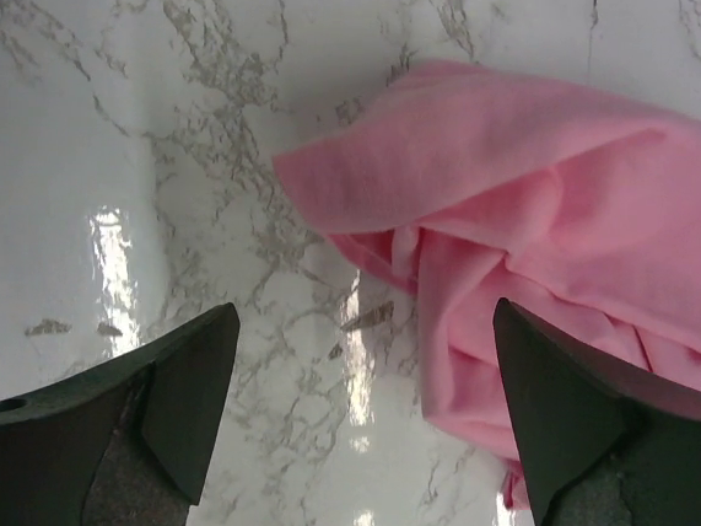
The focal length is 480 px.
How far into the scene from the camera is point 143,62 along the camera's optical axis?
0.175 m

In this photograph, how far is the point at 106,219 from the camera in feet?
0.596

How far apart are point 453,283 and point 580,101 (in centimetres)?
7.6

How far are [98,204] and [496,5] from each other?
0.184 metres

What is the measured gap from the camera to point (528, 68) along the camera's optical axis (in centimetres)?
21.5

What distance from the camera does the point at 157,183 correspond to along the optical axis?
18.4 centimetres

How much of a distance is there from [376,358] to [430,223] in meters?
0.082

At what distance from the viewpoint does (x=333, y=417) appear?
0.221 meters

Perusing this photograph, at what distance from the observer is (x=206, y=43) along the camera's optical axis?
18.0 cm

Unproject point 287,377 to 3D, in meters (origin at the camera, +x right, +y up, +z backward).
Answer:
(-0.027, -0.050, -0.212)

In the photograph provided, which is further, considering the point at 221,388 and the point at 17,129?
the point at 17,129

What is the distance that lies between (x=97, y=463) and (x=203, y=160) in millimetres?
133

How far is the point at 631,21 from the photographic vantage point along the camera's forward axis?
22.5cm

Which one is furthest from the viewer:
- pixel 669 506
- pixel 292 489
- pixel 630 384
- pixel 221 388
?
pixel 292 489

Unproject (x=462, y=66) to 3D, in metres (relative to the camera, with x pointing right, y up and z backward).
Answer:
(0.047, 0.083, -0.200)

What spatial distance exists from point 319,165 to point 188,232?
65 millimetres

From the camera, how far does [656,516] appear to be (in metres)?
0.067

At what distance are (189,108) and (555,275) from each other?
0.161 meters

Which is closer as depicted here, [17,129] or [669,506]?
[669,506]

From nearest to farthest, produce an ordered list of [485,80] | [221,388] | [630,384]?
1. [630,384]
2. [221,388]
3. [485,80]

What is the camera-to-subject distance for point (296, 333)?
8.24 inches

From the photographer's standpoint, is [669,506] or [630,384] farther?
[630,384]

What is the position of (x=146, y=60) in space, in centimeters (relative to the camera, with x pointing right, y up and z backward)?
(-7.4, 7.4, -17.6)
